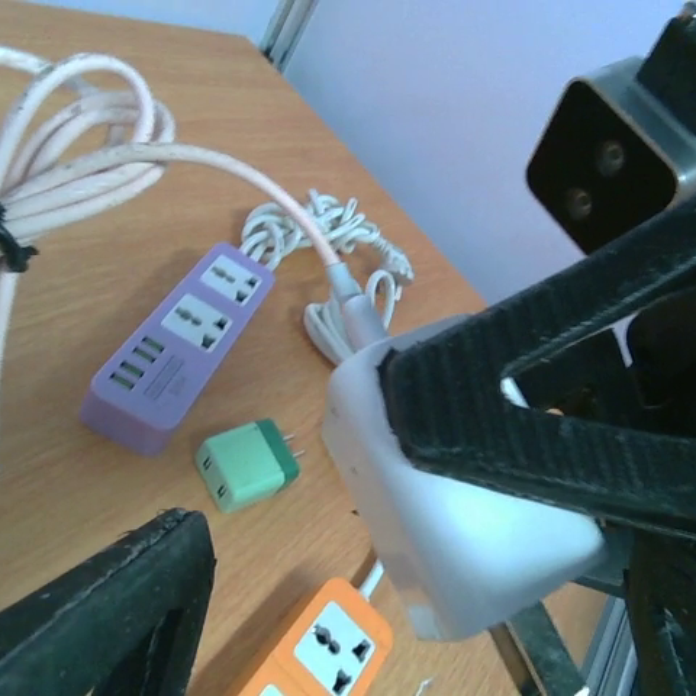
> To blur out the adapter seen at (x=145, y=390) for privacy, which half of the image should I blur, left or right?
Left.
> Seen from the wrist camera, if the adapter were carried over to a box held by the gripper, which way would the adapter move, left or right?
Right.
